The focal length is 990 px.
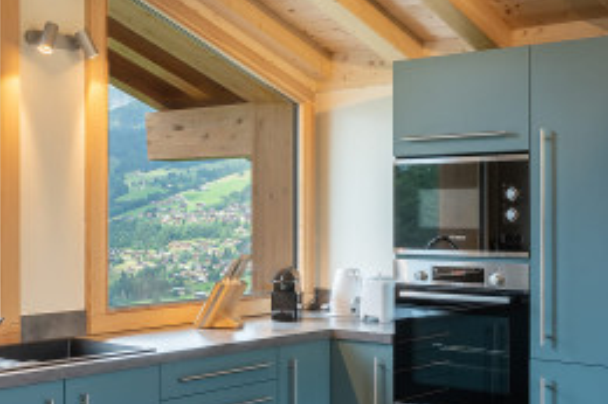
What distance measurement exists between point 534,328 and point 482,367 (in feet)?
0.91

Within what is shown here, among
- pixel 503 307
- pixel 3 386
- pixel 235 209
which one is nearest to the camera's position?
pixel 3 386

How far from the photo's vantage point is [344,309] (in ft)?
14.9

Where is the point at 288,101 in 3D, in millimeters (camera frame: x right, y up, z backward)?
(-76, 500, -4914)

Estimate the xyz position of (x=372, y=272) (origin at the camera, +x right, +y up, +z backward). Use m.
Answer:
(0.33, -0.34, -4.73)

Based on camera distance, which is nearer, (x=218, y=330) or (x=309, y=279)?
(x=218, y=330)

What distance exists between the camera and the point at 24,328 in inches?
143

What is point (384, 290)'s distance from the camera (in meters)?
4.34

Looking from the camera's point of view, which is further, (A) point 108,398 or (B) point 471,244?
(B) point 471,244

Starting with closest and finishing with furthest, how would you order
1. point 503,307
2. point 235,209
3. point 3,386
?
point 3,386 → point 503,307 → point 235,209

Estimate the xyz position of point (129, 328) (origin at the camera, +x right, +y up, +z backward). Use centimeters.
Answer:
(-71, -52, -402)

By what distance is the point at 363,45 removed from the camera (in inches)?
184

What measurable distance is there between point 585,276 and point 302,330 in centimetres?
115

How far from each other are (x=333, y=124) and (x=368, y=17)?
0.81m

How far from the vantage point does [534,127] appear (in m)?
3.70

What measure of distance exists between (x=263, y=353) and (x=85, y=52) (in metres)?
1.36

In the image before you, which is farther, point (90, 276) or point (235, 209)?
point (235, 209)

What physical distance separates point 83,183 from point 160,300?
66 cm

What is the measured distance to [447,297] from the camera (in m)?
3.89

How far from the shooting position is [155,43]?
432 cm

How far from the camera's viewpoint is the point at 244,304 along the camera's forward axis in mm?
4578

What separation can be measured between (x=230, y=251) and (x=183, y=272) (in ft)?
1.11

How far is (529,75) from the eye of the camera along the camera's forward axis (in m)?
3.71
